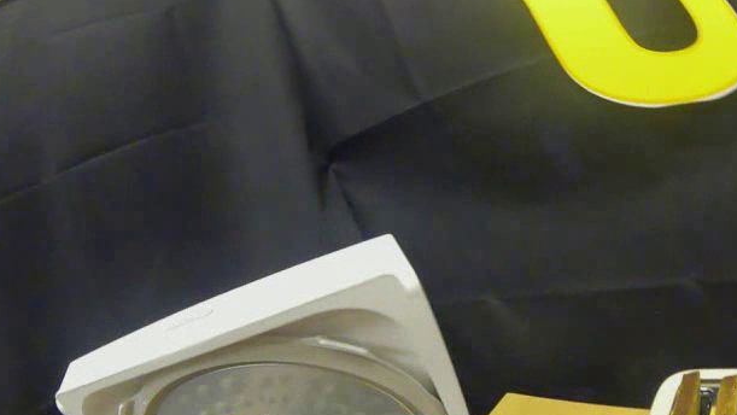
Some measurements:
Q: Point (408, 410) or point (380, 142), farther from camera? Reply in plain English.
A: Of point (408, 410) and point (380, 142), the camera is farther from point (380, 142).
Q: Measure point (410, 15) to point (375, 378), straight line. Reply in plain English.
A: A string stretched from point (410, 15) to point (375, 378) would measure 59.0 cm.
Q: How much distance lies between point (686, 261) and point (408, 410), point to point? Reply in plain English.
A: As the crow flies, point (686, 261) to point (408, 410) is 42.9 cm.
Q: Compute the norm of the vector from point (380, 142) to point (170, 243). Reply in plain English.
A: The straight-line distance between point (380, 142) and point (170, 243) is 43.5 cm.
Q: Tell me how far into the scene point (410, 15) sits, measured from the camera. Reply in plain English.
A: From where the picture was taken, point (410, 15) is about 54.5 cm away.
